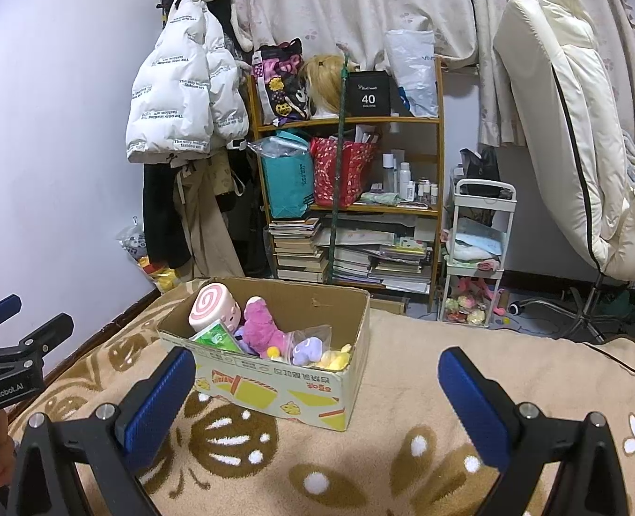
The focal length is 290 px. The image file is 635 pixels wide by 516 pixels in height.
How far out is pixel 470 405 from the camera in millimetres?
75

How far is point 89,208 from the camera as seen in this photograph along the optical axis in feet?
3.055

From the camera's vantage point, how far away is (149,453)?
5.9 cm

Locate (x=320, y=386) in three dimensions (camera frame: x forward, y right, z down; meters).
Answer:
(0.259, 0.003, 0.123)

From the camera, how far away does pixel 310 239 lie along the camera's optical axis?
1.144 m

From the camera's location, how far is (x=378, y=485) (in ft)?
0.750

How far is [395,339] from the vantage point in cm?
43.7

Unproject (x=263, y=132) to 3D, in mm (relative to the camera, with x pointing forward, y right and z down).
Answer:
(1039, -210, -491)

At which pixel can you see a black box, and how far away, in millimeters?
(369,95), 858 millimeters

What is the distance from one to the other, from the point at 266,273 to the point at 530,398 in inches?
50.14

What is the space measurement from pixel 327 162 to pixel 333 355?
827mm

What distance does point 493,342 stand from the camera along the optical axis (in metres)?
0.397

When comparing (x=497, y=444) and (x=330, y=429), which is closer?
(x=497, y=444)

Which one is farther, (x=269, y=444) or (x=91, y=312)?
(x=91, y=312)

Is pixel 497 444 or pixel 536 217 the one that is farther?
pixel 536 217

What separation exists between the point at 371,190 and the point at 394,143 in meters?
0.251

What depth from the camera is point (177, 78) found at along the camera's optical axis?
28.01 inches

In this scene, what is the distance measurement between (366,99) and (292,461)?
3.261ft
